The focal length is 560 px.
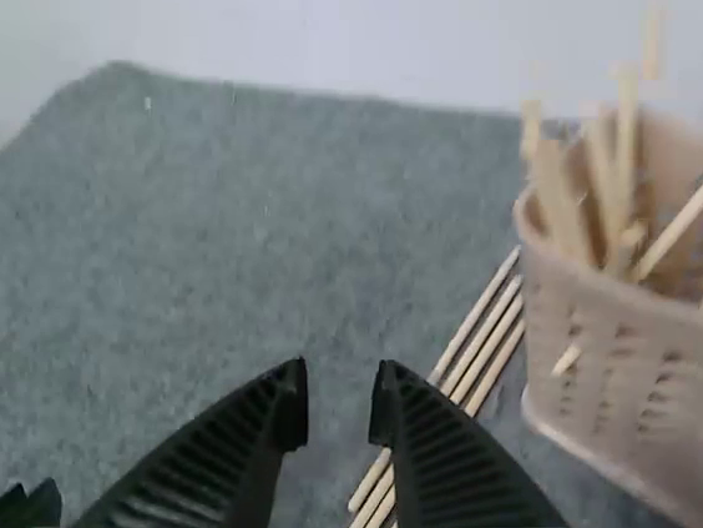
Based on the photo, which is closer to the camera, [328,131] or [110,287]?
[110,287]

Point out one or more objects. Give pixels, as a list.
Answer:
- basket [613, 335]

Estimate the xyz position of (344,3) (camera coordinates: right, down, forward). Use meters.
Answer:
(-0.006, -0.216, 0.465)

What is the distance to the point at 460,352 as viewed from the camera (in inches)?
12.75

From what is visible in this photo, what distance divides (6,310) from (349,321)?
0.28 meters

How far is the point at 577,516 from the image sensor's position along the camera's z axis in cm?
26.3

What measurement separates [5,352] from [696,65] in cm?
53.0

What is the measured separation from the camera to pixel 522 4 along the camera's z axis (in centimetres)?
41.1

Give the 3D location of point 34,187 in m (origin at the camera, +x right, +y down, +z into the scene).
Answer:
(-0.291, -0.070, 0.518)

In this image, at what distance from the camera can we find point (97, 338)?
0.40 meters

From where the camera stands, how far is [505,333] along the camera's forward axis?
0.33 meters

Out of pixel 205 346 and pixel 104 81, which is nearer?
pixel 205 346

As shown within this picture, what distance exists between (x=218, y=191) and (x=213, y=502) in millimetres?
398

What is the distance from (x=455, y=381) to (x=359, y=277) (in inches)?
3.86

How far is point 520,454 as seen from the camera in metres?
0.28

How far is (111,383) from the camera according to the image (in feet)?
1.23

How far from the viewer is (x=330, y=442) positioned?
1.022ft

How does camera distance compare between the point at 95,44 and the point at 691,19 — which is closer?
the point at 691,19
